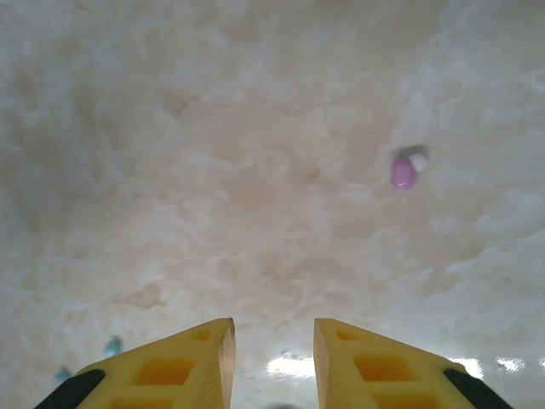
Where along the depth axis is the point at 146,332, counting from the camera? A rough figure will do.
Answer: 36 cm
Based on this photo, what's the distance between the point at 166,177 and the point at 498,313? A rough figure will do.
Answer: 29 cm
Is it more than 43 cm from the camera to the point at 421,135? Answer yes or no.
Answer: no
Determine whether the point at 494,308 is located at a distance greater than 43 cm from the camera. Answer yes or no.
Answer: no
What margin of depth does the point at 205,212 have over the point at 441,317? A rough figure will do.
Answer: 8 cm
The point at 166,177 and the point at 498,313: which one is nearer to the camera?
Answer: the point at 498,313
